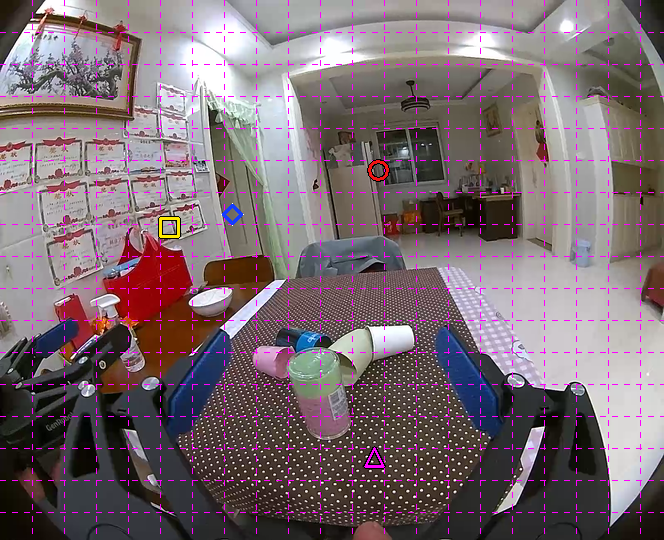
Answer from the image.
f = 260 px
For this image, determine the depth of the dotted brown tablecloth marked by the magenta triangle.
About 0.262 m.
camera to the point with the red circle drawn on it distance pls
About 5.054 m.
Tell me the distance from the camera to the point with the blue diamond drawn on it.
About 2.601 m.
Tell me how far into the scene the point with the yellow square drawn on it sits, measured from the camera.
About 1.264 m.
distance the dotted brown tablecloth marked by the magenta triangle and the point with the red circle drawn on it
About 5.298 m.
